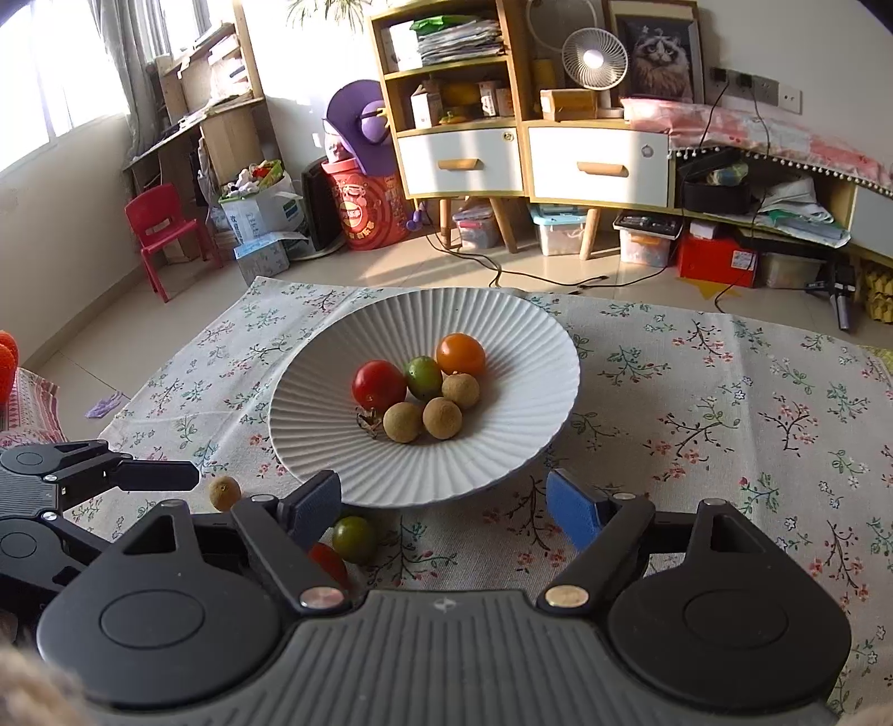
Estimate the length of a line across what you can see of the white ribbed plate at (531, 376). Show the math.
Real span ≈ 19.8 cm
Edges: (271, 437), (577, 356)
Span in pixels = √((577 - 271)² + (437 - 356)²) = 317 px
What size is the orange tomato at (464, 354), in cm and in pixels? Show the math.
Real span ≈ 3.4 cm
Edges: (436, 353), (485, 355)
Span in pixels = √((485 - 436)² + (355 - 353)²) = 49 px
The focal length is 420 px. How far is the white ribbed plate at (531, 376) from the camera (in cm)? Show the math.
Depth = focal length · real span / span in pixels = 420 · 19.8 / 317 = 26.2 cm
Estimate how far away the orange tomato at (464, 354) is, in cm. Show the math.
Depth = focal length · real span / span in pixels = 420 · 3.4 / 49 = 29.1 cm
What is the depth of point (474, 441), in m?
0.24
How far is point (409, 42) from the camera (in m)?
0.83
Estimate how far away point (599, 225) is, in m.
1.04
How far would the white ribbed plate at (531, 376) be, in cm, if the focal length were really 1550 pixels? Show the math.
Depth = focal length · real span / span in pixels = 1550 · 19.8 / 317 = 96.8 cm
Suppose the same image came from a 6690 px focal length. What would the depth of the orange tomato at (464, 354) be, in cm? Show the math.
Depth = focal length · real span / span in pixels = 6690 · 3.4 / 49 = 464.2 cm
